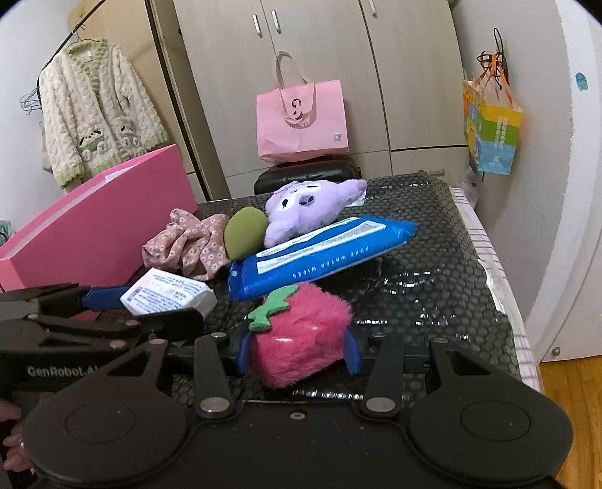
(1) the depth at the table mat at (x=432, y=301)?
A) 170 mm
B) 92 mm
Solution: A) 170 mm
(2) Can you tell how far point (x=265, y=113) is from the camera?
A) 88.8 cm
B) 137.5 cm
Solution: A) 88.8 cm
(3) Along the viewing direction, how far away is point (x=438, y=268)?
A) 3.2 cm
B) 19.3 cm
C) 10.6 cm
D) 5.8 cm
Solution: B) 19.3 cm
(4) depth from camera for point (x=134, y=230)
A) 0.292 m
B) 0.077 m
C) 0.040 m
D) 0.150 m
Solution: A) 0.292 m
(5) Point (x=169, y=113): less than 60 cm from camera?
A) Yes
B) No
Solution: B) No
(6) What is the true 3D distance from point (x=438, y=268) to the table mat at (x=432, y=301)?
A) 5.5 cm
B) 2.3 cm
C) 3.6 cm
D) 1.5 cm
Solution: C) 3.6 cm
